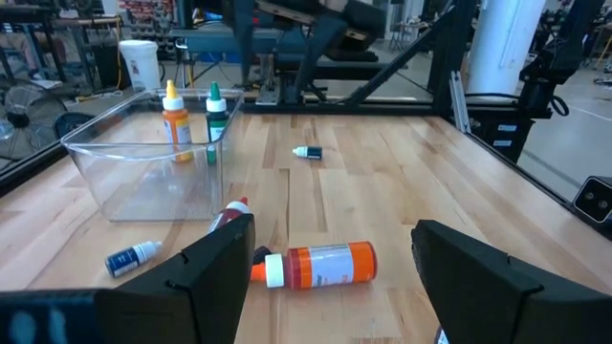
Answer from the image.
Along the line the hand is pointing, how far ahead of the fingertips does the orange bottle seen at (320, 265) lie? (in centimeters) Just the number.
13.5
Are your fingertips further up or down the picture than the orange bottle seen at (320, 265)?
up
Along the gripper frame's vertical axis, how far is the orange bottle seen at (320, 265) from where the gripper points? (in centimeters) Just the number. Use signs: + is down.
11.3
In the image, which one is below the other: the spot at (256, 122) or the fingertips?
the fingertips
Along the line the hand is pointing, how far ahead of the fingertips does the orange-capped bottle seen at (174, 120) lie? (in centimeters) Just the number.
29.5
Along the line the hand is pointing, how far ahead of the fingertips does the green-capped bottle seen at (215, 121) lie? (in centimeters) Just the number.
34.1
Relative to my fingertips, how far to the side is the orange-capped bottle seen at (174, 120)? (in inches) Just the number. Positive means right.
-7.1
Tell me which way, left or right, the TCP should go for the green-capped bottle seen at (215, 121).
left
